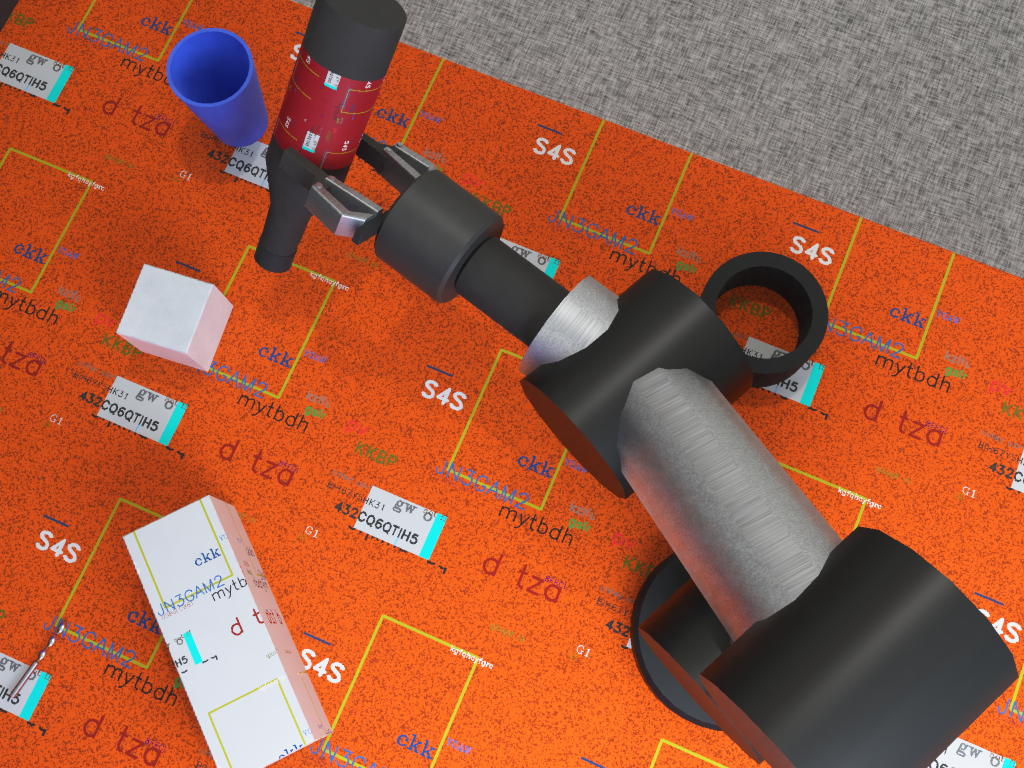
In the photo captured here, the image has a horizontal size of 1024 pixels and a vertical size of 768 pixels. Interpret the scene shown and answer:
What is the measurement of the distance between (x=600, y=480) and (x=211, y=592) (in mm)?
295

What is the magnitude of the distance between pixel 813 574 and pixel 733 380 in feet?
0.601

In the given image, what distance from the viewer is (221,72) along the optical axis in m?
0.934

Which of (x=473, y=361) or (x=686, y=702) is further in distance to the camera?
(x=473, y=361)

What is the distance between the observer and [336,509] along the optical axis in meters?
0.887

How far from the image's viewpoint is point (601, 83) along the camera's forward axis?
1701mm

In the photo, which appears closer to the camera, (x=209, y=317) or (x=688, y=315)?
(x=688, y=315)

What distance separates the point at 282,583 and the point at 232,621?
0.268 feet

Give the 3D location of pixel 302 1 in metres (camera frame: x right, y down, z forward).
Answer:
(-0.333, -0.607, 1.747)

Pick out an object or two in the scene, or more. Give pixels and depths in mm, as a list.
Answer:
- bottle [326, 109]: 748 mm
- cube [175, 317]: 865 mm

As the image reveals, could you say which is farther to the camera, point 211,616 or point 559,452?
point 559,452

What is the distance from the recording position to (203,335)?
34.73 inches

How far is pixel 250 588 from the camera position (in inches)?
31.75

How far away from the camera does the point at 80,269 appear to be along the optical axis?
0.940 meters

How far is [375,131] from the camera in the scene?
3.158ft

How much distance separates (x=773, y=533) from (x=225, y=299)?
509 millimetres

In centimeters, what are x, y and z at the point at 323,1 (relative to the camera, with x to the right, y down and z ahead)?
(-12.2, -24.7, 70.9)

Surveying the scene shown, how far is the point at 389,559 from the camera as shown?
877 mm
